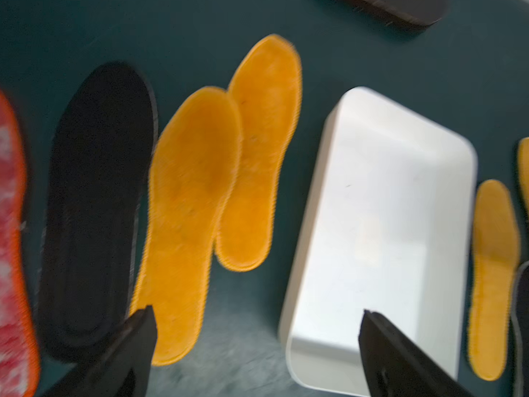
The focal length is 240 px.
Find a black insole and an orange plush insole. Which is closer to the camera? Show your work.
Black insole: pixel (104, 139), depth ≈ 21.9 cm
Orange plush insole: pixel (266, 80), depth ≈ 26.8 cm
Compare the depths: 21.9 < 26.8
Answer: black insole
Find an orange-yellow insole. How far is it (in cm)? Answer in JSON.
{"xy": [495, 228], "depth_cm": 33.6}
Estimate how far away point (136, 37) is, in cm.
24.3
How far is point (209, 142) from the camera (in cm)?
24.1
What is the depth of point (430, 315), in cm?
28.7
